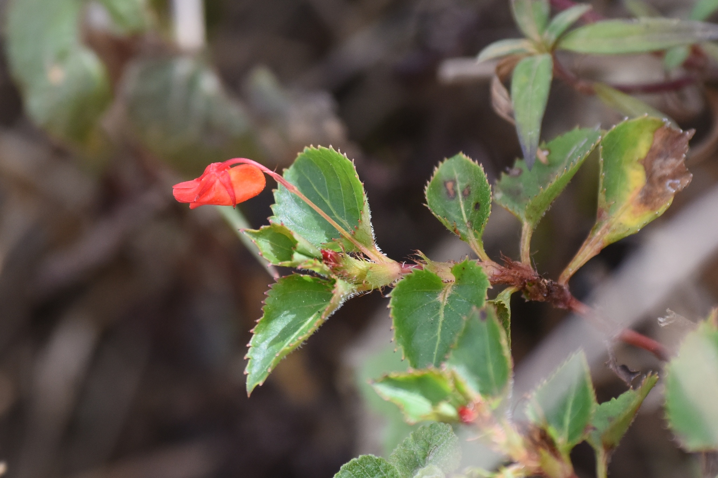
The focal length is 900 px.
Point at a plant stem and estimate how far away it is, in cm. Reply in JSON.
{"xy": [314, 206], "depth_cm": 14.1}
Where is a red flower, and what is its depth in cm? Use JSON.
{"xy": [221, 185], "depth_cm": 14.1}
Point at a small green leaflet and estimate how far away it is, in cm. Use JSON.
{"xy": [635, 182], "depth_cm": 14.3}
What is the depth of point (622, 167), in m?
0.145
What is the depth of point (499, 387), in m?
0.121
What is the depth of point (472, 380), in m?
0.122
